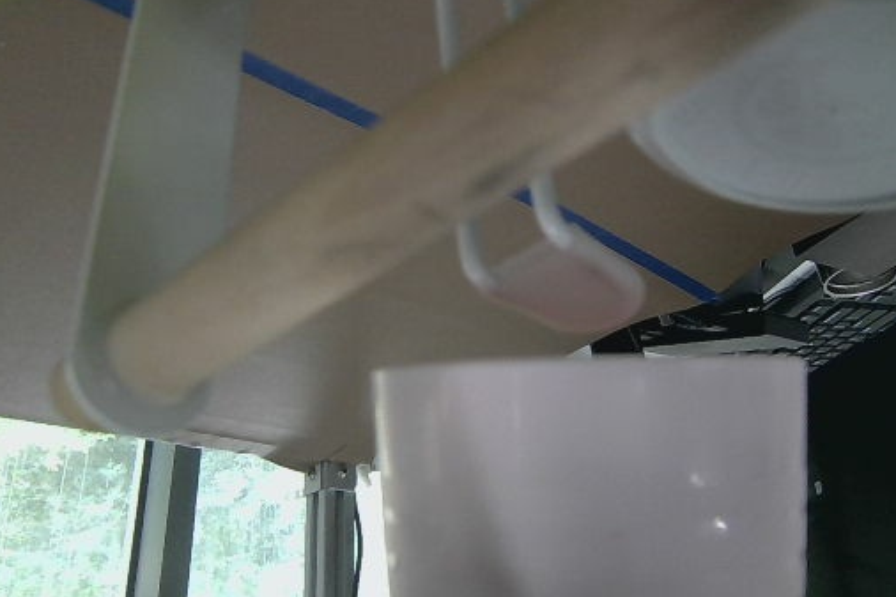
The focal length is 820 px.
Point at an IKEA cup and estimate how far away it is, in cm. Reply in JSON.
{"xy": [594, 516], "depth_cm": 9.4}
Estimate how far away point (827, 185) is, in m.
0.113
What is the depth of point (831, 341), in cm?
78.9
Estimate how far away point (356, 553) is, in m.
0.663
